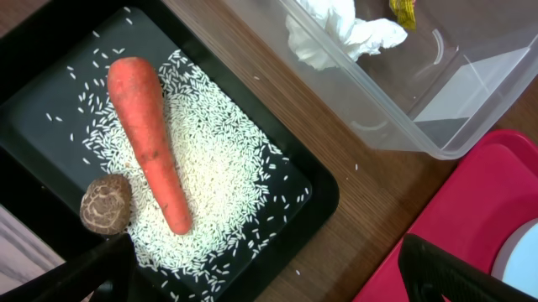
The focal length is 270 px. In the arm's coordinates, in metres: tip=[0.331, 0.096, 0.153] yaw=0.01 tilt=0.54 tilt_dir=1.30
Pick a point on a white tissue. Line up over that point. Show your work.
White tissue: at (361, 36)
Where the gripper would land: (240, 198)
Error right in the image: about 0.101 m
Error up in the image: about 0.144 m
Image right, in the arm's axes = (cos(yaw), sin(yaw)) = (cos(0.01), sin(0.01)) = (1.000, 0.010)
Image up, in the arm's axes = (-sin(yaw), cos(yaw)) = (-0.010, 1.000)
Move = error right * image right + error up * image up = 0.101 * (1.000, 0.010) + 0.144 * (-0.010, 1.000) = (0.100, 0.145) m
Goal = tip + move = (0.331, 0.096) + (0.100, 0.145) = (0.431, 0.241) m
Distance to move = sqrt(0.100^2 + 0.145^2) = 0.176 m
Lined up already (within 0.02 m)? 0.176 >= 0.02, so no
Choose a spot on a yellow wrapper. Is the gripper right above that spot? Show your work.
Yellow wrapper: at (402, 13)
Where the gripper would land: (240, 198)
Error right in the image: about 0.150 m
Error up in the image: about 0.177 m
Image right, in the arm's axes = (cos(yaw), sin(yaw)) = (cos(0.01), sin(0.01)) = (1.000, 0.010)
Image up, in the arm's axes = (-sin(yaw), cos(yaw)) = (-0.010, 1.000)
Move = error right * image right + error up * image up = 0.150 * (1.000, 0.010) + 0.177 * (-0.010, 1.000) = (0.148, 0.178) m
Goal = tip + move = (0.331, 0.096) + (0.148, 0.178) = (0.479, 0.274) m
Distance to move = sqrt(0.148^2 + 0.178^2) = 0.231 m
Lined up (within 0.02 m)? 0.231 >= 0.02, so no
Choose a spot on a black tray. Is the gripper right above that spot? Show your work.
Black tray: at (55, 33)
Where the gripper would land: (240, 198)
Error right in the image: about -0.154 m
Error up in the image: about 0.137 m
Image right, in the arm's axes = (cos(yaw), sin(yaw)) = (cos(0.01), sin(0.01)) = (1.000, 0.010)
Image up, in the arm's axes = (-sin(yaw), cos(yaw)) = (-0.010, 1.000)
Move = error right * image right + error up * image up = -0.154 * (1.000, 0.010) + 0.137 * (-0.010, 1.000) = (-0.155, 0.135) m
Goal = tip + move = (0.331, 0.096) + (-0.155, 0.135) = (0.176, 0.231) m
Distance to move = sqrt((-0.155)^2 + 0.135^2) = 0.206 m
Lined up (within 0.02 m)? 0.206 >= 0.02, so no
